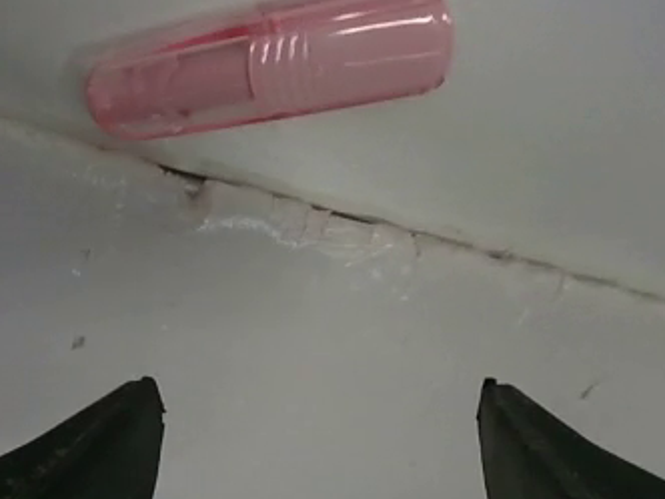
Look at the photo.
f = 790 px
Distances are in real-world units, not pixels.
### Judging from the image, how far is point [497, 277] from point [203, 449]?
10.9 cm.

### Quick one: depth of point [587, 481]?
9.1 cm.

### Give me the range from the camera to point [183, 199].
20.2 cm.

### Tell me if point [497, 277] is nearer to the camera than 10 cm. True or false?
False.

